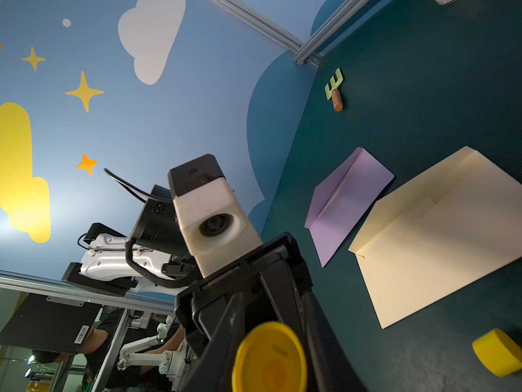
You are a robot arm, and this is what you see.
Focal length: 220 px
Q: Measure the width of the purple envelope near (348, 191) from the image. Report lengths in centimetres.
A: 11 centimetres
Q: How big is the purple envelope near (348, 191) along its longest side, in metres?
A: 0.21 metres
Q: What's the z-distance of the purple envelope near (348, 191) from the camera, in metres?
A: 0.45 metres
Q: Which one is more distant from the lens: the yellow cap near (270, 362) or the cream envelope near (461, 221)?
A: the cream envelope
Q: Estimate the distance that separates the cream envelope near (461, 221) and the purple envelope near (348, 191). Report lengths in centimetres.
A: 21 centimetres
